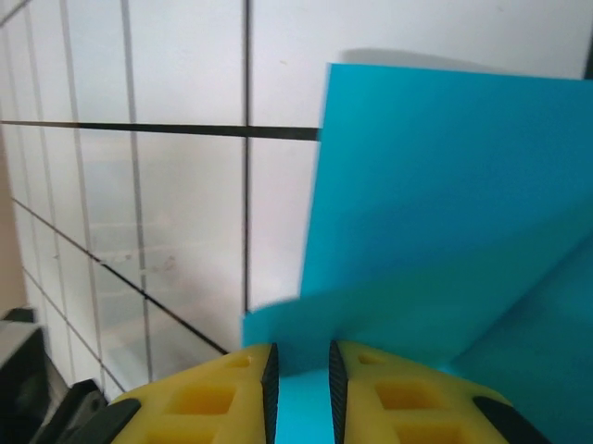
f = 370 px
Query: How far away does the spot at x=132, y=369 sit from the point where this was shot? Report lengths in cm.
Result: about 26.2 cm
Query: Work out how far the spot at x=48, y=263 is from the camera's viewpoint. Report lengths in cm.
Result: about 40.4 cm
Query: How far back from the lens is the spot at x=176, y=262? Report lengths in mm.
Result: about 190 mm
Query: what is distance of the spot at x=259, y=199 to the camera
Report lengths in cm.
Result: about 13.6 cm
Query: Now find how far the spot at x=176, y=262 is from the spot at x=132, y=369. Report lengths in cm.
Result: about 12.5 cm
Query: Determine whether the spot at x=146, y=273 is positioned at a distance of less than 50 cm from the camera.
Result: yes
